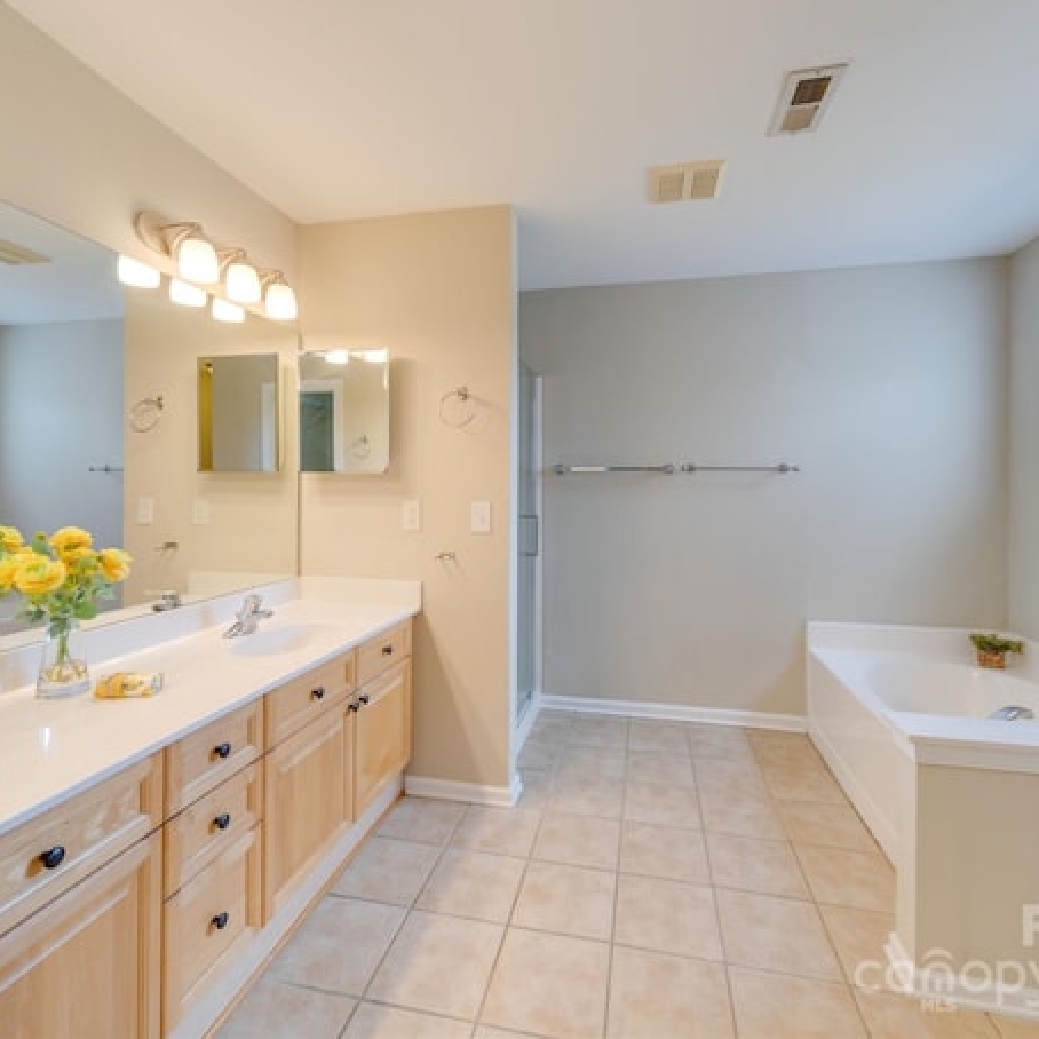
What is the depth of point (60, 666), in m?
1.346
